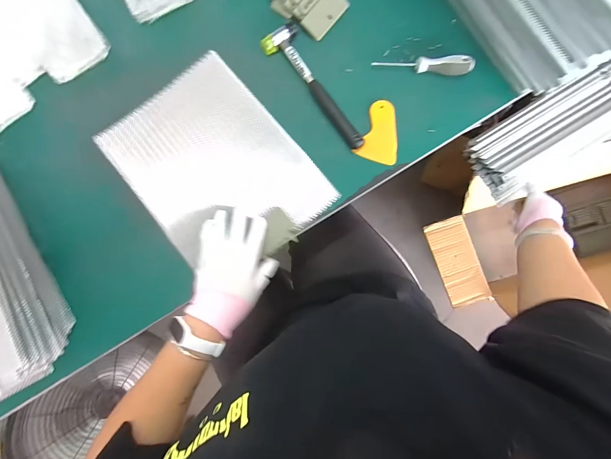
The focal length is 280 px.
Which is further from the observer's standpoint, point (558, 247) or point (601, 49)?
point (558, 247)

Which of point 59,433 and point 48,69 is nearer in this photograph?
point 48,69

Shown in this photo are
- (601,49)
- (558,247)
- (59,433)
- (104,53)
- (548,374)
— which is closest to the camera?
(548,374)

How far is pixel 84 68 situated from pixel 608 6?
2.457ft

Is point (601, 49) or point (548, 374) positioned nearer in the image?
point (548, 374)

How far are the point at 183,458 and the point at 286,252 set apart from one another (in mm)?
492

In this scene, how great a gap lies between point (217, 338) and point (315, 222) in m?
0.218

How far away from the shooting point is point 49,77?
0.483 metres

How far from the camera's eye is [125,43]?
1.632 feet

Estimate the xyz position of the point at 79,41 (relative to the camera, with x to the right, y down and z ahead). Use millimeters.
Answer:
(-389, -324, 486)

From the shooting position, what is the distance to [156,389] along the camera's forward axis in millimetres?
348

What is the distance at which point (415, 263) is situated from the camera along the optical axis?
1.199 metres

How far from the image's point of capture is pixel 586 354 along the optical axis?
0.231m

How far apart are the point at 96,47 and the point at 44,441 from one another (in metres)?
0.980

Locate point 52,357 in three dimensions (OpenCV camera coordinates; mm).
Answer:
(-346, 175, 385)

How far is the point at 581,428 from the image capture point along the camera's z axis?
17.9cm

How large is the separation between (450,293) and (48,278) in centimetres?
86.3

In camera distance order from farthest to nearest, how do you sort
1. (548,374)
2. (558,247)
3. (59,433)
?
(59,433) > (558,247) > (548,374)

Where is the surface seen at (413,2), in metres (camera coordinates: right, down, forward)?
(0.187, -0.393, 0.488)

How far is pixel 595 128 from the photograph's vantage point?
64.1 cm

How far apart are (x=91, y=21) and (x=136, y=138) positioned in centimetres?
23.0

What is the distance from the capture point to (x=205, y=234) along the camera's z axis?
1.395 feet

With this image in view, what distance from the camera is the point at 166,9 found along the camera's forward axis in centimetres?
49.5
